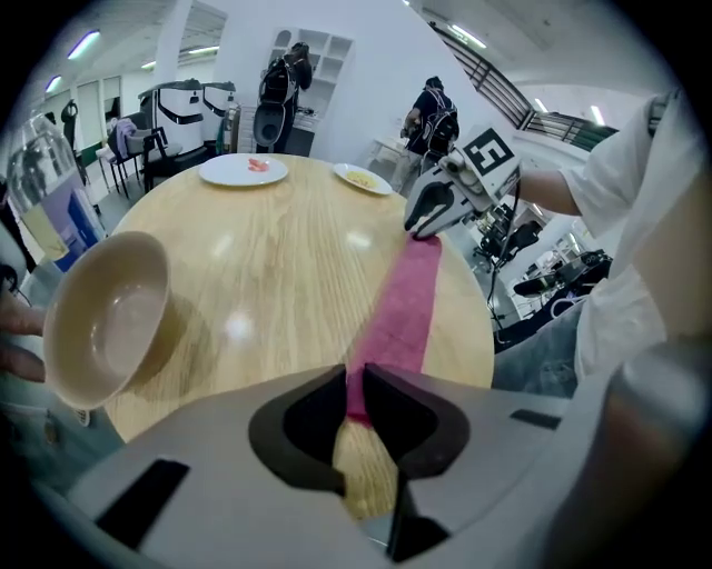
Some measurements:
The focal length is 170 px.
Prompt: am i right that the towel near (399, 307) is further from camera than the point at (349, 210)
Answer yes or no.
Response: no

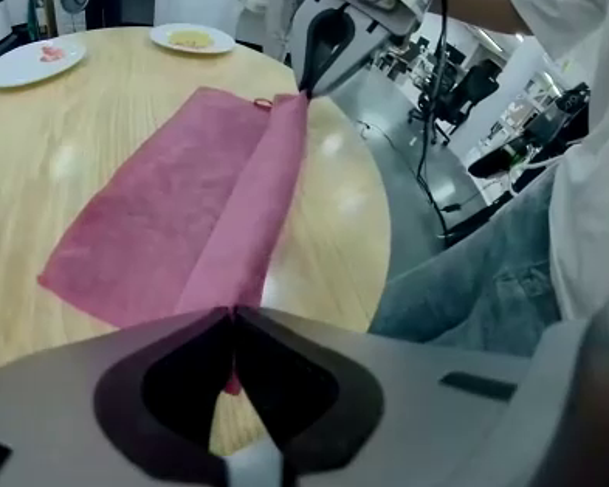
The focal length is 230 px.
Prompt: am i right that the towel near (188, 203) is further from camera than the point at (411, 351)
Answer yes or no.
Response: yes

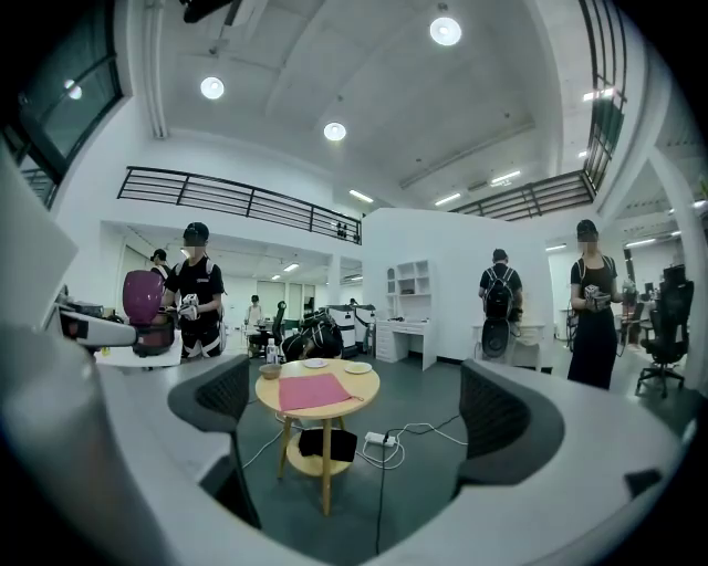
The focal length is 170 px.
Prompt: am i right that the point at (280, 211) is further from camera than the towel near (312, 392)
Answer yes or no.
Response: yes

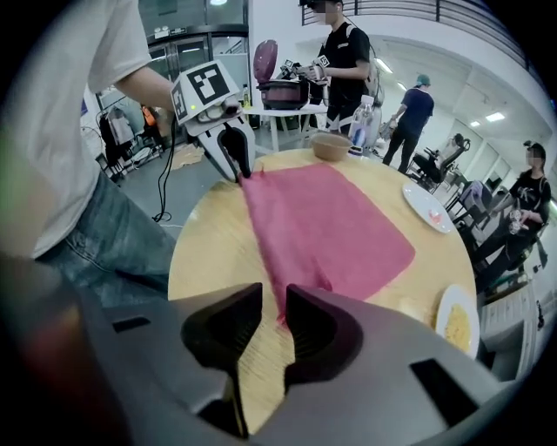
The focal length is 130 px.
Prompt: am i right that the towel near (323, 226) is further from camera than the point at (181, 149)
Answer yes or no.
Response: no

